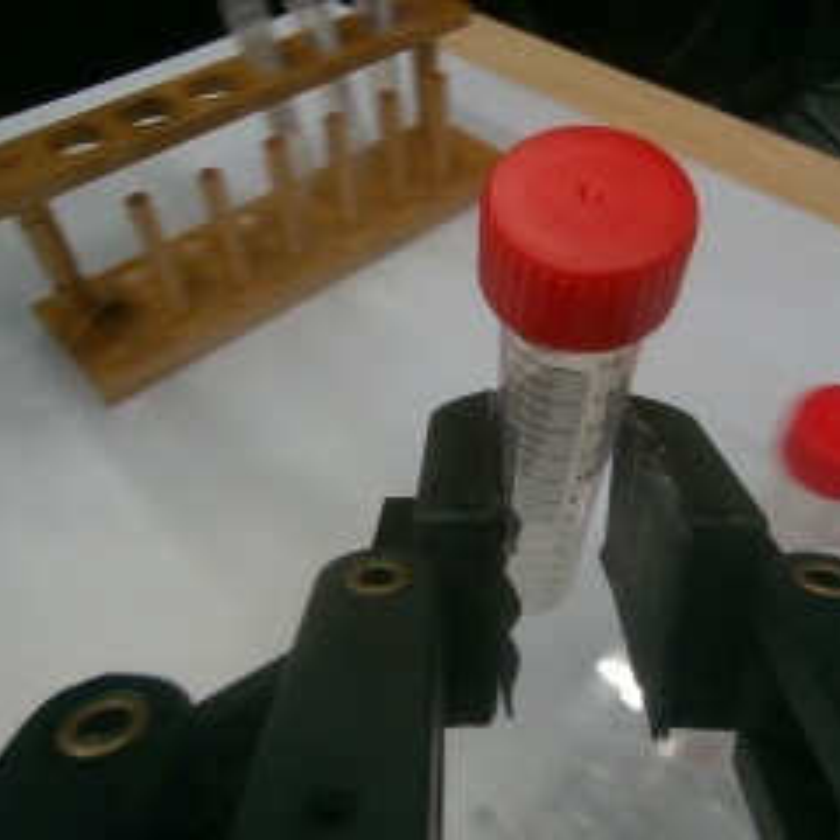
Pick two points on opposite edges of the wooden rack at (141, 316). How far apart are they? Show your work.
Real size ≈ 19.3 cm
Edge pixels: (45, 277), (447, 121)
Size in pixels = √((447 − 45)² + (277 − 121)²) = 431 px
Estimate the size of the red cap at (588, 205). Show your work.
Real size ≈ 1.8 cm
Edge pixels: (588, 127), (588, 351)
Size in pixels = 351 − 127 = 224 px
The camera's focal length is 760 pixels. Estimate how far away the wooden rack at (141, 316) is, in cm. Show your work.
Distance from the camera = focal length × real size ÷ size in pixels = 760 × 19.3 ÷ 431 = 34.0 cm
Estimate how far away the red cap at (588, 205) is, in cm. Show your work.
Distance from the camera = focal length × real size ÷ size in pixels = 760 × 1.8 ÷ 224 = 6.1 cm
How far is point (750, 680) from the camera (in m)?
0.07
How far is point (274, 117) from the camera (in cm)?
34.8
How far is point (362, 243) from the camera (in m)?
0.36
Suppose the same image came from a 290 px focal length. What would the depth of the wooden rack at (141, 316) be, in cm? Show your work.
Distance from the camera = focal length × real size ÷ size in pixels = 290 × 19.3 ÷ 431 = 13.0 cm
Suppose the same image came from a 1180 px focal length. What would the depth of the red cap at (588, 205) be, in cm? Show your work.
Distance from the camera = focal length × real size ÷ size in pixels = 1180 × 1.8 ÷ 224 = 9.5 cm
